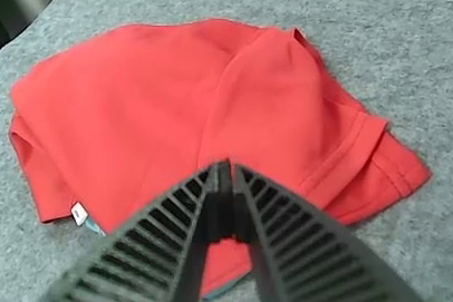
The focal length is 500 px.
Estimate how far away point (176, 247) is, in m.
0.098
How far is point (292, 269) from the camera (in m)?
0.090
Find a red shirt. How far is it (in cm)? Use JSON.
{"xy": [186, 100], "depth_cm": 27.5}
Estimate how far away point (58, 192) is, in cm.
30.4
